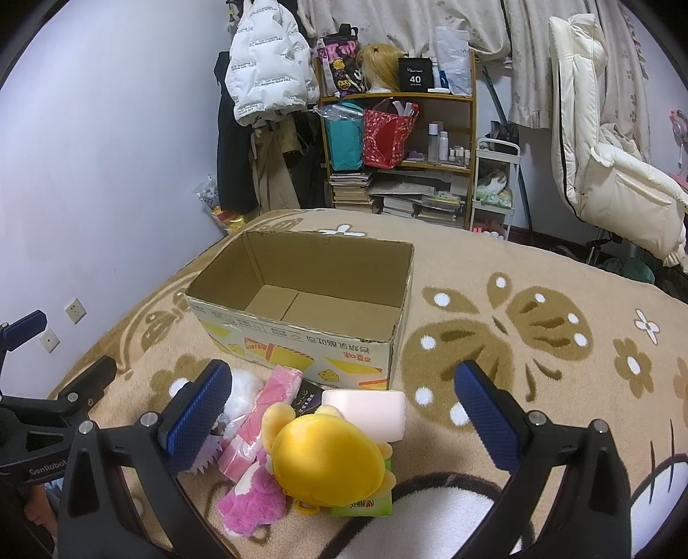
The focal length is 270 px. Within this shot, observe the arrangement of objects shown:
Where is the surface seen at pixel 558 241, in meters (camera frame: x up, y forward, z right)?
(0.251, 1.130, 1.229)

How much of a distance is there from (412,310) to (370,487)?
26.1 centimetres

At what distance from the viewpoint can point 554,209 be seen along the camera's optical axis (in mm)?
1064

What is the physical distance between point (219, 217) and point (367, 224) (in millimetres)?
947

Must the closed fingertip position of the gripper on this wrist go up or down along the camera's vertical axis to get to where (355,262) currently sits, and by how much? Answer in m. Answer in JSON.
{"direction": "up", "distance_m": 0.066}

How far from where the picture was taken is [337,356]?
0.239 m

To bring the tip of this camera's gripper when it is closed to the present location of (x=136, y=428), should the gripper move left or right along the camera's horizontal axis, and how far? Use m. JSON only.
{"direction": "left", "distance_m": 0.065}

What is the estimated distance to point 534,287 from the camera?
14.93 inches

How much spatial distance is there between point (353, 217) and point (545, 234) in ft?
4.071

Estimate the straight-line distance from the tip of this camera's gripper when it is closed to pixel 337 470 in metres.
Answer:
0.097

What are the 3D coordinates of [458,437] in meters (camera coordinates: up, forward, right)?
(-0.161, 0.228, 0.121)

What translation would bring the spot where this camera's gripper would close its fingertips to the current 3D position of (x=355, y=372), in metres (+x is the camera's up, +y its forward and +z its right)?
(-0.048, 0.120, 0.011)

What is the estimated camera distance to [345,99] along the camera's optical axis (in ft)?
3.207

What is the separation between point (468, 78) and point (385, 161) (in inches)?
21.10

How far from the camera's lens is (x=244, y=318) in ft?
0.810

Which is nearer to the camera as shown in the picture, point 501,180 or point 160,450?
point 160,450

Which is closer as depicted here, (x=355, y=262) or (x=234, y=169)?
(x=355, y=262)

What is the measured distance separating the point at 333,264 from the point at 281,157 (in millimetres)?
1029

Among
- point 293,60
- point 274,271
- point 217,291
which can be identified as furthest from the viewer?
point 293,60

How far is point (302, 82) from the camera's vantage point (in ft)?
2.652

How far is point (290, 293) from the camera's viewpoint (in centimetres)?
41.7

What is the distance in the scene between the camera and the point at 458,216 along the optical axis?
3.722 ft

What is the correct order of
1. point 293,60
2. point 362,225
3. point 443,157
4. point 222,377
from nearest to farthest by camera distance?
point 222,377, point 362,225, point 293,60, point 443,157

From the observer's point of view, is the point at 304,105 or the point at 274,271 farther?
the point at 304,105

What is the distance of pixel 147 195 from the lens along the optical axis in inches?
36.97

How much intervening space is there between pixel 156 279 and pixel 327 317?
1.189 meters

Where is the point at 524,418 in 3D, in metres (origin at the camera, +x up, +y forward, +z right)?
(-0.042, 0.062, 0.057)
